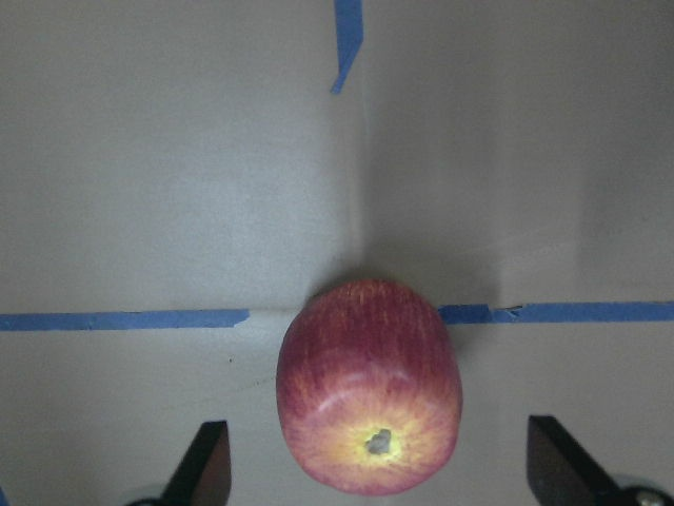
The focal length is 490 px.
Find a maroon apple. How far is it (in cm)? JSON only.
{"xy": [369, 382], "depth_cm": 17.1}
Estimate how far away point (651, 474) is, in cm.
24.4
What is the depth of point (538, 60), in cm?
17.8
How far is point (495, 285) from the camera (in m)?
0.214
